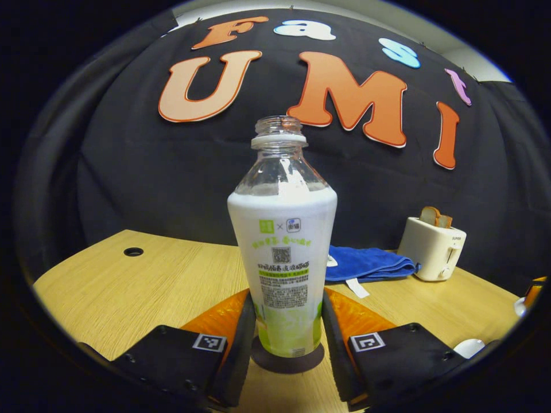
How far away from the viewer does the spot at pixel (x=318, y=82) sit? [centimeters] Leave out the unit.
36.1

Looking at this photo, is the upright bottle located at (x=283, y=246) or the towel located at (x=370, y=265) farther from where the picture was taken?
towel

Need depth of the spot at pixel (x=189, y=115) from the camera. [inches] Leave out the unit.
14.7

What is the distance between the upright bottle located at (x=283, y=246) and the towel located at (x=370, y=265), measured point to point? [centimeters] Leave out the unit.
38.5

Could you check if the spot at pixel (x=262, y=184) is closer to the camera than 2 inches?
no

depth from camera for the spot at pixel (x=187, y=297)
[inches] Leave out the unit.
9.5

